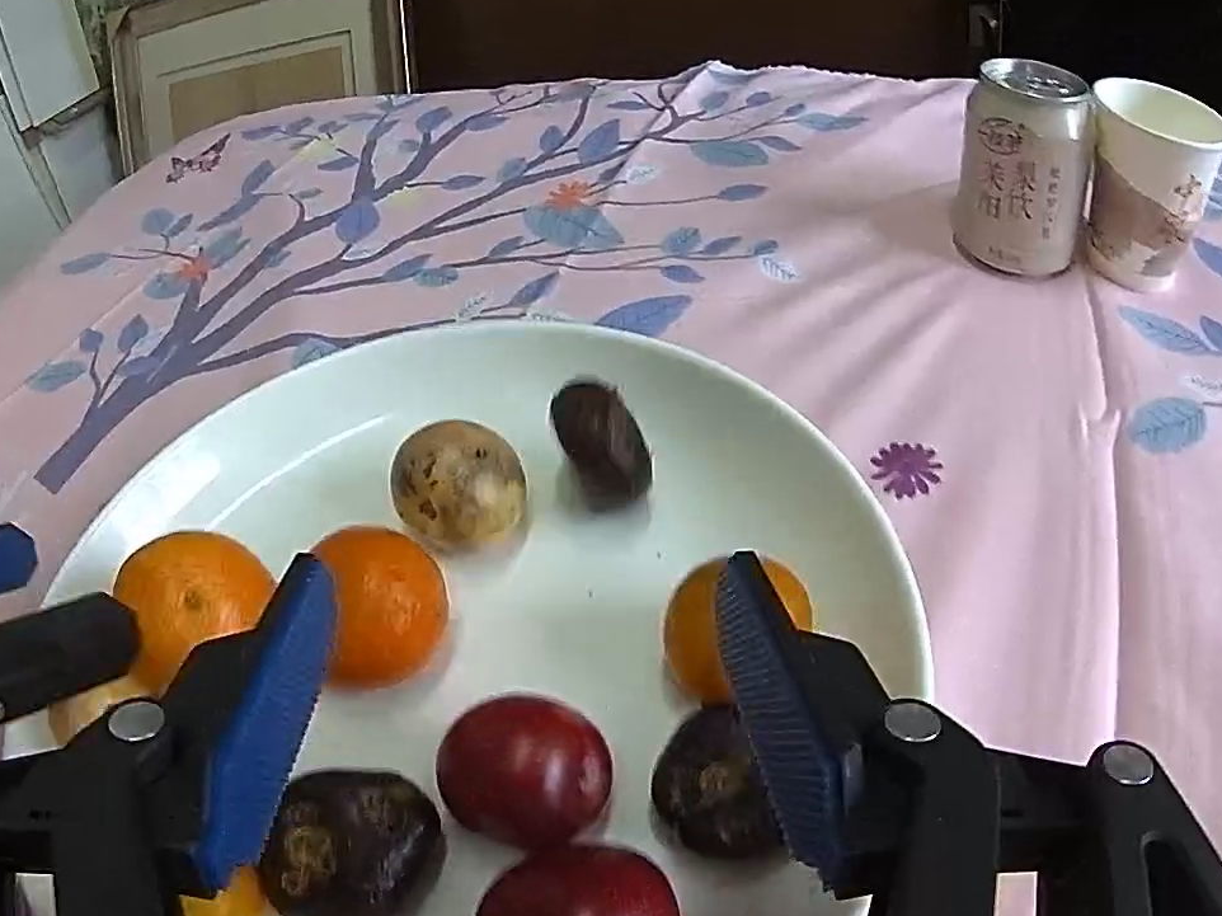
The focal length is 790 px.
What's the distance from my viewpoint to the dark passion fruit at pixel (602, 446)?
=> 23.7 centimetres
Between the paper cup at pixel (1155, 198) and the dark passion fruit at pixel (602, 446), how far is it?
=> 27.0 centimetres
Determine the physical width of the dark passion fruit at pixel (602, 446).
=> 2.5 centimetres
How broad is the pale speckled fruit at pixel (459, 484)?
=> 4.0 centimetres
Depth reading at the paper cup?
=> 25.5 centimetres
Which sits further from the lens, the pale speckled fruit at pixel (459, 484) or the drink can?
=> The drink can
